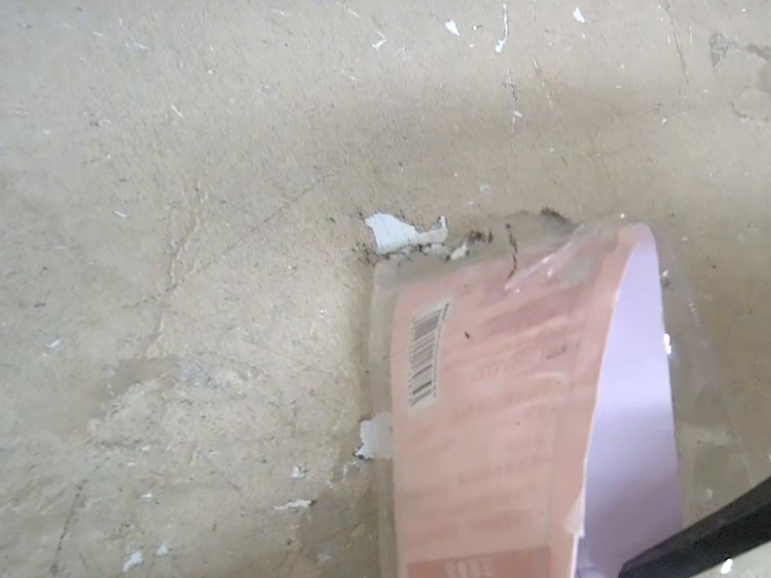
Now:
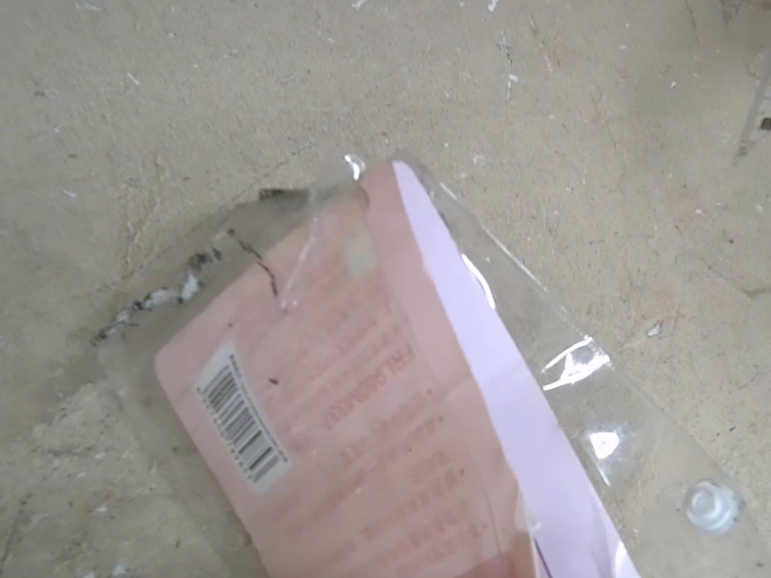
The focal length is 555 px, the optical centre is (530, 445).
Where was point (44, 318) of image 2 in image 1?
[98, 325]
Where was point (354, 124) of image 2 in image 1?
[373, 154]
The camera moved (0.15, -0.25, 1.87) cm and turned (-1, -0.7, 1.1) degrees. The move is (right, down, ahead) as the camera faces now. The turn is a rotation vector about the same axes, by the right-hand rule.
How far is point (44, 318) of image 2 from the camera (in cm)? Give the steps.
In image 1: (98, 325)
Lens distortion: small
Corrected for the turn = (98, 325) rotated by (1, 0.7, -1.1) degrees = (105, 324)
Shift in x = 105 − 44 = 61 px
Pixels from centre = 105 − 530 = -425 px
Depth = (focal length × move right − pixels from centre × move ahead) ÷ shift = (555 × 0.15 − (-425) × 1.87) ÷ 61 = (83.25 − (-794.75)) ÷ 61 = 878 ÷ 61 = 14.4 cm
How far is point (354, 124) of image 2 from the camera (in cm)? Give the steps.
In image 1: (373, 154)
Lens distortion: small, but non-square pixels can throw off triangulation
Estimated depth ≈ 19.1 cm
